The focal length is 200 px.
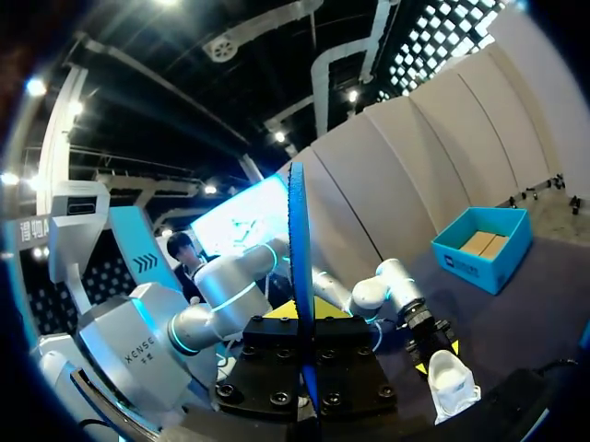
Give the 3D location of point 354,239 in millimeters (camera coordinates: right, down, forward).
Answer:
(492, 143, 2034)

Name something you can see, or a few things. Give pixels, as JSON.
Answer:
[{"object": "dark insole", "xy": [297, 238]}]

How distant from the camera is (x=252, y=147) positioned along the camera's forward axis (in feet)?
17.50

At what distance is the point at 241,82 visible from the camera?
10.329 ft

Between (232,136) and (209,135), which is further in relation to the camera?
(232,136)

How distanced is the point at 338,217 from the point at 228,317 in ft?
5.81

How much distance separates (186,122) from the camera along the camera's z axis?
322.4 cm

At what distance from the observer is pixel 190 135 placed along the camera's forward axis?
3.65 m

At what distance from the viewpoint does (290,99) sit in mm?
4422

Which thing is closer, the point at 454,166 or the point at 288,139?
the point at 454,166

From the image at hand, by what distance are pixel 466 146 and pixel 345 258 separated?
2.02m

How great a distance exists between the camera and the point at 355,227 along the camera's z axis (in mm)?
1999

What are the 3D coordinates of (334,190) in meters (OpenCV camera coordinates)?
(0.266, -0.375, 1.968)

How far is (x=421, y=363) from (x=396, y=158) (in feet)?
5.93

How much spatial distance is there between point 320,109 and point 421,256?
5.49 m

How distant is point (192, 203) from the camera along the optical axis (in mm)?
5306

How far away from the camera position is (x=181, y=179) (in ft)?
15.22

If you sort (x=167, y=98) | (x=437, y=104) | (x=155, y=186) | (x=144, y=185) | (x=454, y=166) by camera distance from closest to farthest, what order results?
1. (x=437, y=104)
2. (x=454, y=166)
3. (x=167, y=98)
4. (x=144, y=185)
5. (x=155, y=186)
